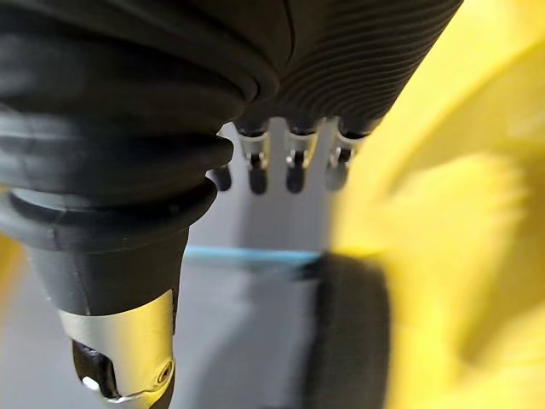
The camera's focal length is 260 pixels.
Measured point to point, the housing near (349, 342) and the spot at pixel (154, 20) are one hundred seventy-four millimetres apart.
Along the optical axis, the spot at pixel (382, 391) is offset behind the spot at pixel (171, 352) by sixty-one millimetres.
Of the spot at pixel (111, 296) and the housing near (349, 342), the more remote from the camera is the housing near (349, 342).
The actual distance between the spot at pixel (382, 391) and the spot at pixel (124, 278) is close to one hundred sixty millimetres.
Measured in 3D, the distance from the spot at pixel (110, 369) to the spot at pixel (171, 352) is nineteen millimetres.
From the camera's viewpoint, the closer of the spot at pixel (154, 20) and the spot at pixel (124, 278) is the spot at pixel (154, 20).
Looking through the camera, the spot at pixel (110, 369) is about eighty-one millimetres away.
